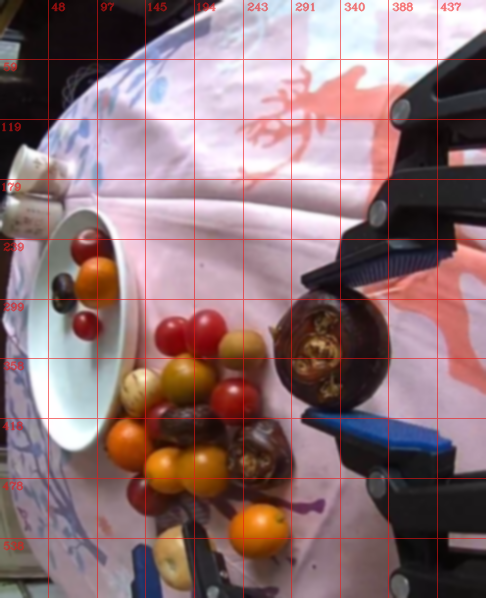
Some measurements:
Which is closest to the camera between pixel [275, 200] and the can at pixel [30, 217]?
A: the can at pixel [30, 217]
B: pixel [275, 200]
B

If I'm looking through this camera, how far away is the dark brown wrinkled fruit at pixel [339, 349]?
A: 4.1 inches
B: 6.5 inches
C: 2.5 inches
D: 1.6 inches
A

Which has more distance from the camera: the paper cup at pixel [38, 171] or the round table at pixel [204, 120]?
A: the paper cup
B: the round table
A

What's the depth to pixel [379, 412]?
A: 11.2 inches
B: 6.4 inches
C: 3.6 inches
B

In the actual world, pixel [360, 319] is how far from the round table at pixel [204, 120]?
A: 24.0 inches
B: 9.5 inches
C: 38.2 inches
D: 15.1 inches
B

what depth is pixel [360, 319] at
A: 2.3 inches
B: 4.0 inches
B

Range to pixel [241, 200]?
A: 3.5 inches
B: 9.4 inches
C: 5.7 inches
B

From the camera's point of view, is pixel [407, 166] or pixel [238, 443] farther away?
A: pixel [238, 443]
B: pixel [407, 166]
A

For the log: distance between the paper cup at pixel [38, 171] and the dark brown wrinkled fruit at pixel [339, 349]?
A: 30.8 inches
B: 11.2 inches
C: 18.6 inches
C

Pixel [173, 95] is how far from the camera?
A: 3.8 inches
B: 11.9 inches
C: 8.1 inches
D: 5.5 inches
B

